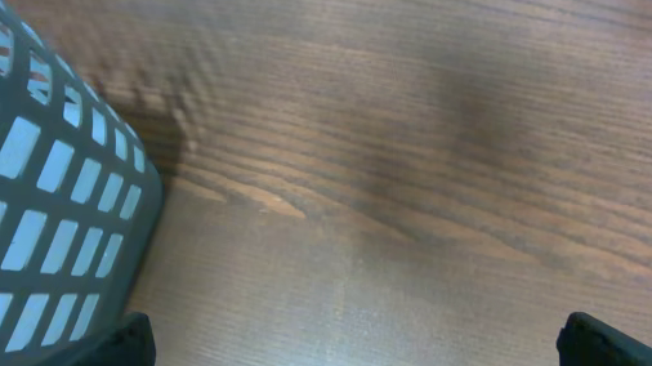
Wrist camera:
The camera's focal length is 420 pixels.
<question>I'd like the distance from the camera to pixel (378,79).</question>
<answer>12.9 in, roughly.</answer>
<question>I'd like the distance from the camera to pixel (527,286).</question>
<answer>10.4 in, roughly.</answer>
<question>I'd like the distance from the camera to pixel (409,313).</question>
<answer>10.7 in, roughly.</answer>
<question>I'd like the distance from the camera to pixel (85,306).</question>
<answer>9.8 in, roughly.</answer>
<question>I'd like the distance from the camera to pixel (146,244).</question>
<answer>12.4 in, roughly.</answer>
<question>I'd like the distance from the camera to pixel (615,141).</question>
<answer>11.2 in, roughly.</answer>
